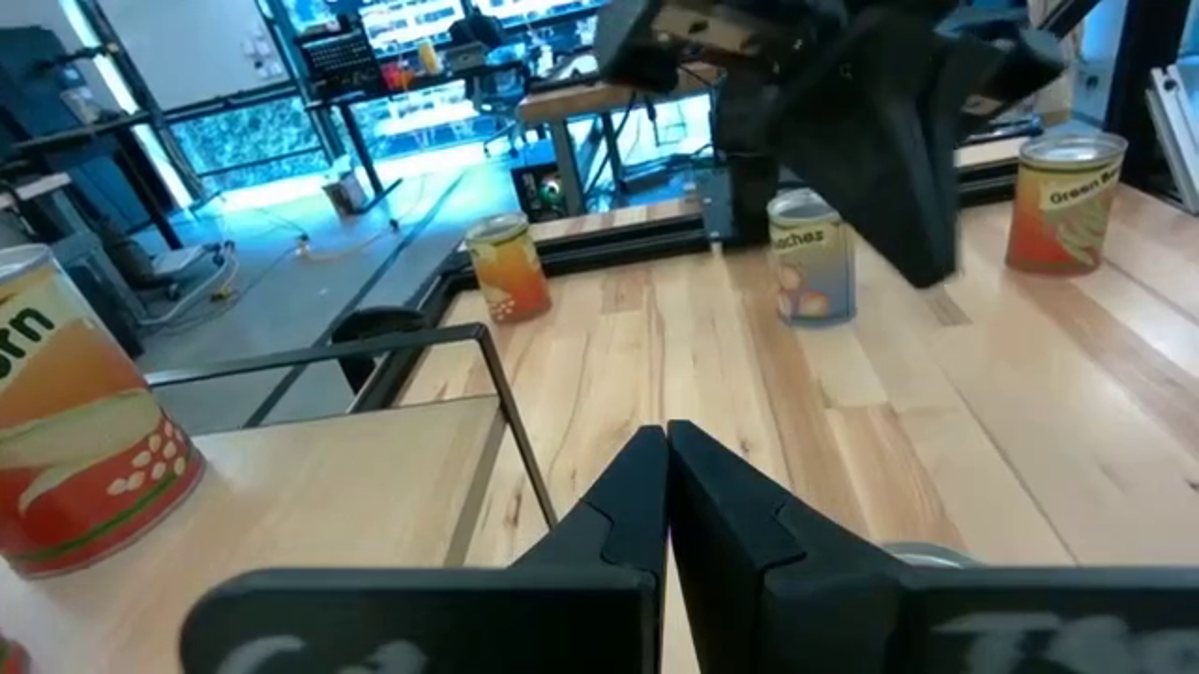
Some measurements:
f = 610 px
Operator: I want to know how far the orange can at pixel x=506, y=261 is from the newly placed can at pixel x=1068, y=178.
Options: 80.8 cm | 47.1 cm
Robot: 47.1 cm
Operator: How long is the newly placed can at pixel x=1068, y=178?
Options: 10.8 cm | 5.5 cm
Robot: 10.8 cm
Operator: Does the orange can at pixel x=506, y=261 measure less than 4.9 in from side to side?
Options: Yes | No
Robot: Yes
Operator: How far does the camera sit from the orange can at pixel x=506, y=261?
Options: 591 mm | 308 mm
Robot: 591 mm
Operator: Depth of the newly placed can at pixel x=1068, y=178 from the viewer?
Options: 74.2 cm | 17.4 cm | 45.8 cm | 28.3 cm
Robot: 45.8 cm
